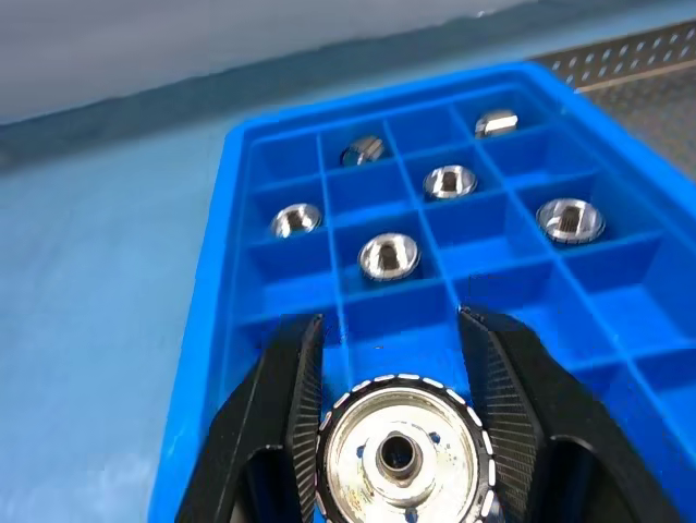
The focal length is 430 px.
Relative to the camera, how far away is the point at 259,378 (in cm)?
7.5

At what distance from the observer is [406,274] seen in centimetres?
21.8

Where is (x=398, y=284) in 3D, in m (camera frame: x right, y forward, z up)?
(0.025, 0.219, -0.012)

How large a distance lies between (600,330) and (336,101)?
0.23m

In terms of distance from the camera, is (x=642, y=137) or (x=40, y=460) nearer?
(x=40, y=460)

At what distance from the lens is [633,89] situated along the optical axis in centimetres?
36.5

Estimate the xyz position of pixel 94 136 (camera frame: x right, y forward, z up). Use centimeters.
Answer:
(-27.4, 46.0, 13.5)

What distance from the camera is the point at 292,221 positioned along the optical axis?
0.851 feet

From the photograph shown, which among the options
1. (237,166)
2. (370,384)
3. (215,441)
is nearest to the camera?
(215,441)

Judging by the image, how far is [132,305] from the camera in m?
0.28

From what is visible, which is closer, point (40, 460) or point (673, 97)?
point (40, 460)

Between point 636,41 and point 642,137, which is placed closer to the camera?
point 642,137

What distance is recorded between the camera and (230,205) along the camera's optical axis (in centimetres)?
23.5

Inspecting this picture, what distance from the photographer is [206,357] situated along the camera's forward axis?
0.16 metres

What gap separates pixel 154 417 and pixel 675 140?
38.0 centimetres

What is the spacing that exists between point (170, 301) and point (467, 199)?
19.3 cm

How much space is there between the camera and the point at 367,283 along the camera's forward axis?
0.23 m

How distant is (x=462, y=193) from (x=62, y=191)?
14.02 inches

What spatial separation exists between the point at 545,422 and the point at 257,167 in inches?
10.40

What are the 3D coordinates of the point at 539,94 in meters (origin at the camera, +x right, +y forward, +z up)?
(0.126, 0.281, 0.110)

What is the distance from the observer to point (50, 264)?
31.7cm

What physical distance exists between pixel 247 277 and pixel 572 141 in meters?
0.20

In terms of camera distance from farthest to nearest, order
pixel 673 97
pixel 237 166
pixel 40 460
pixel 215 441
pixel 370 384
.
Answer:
1. pixel 673 97
2. pixel 237 166
3. pixel 40 460
4. pixel 370 384
5. pixel 215 441
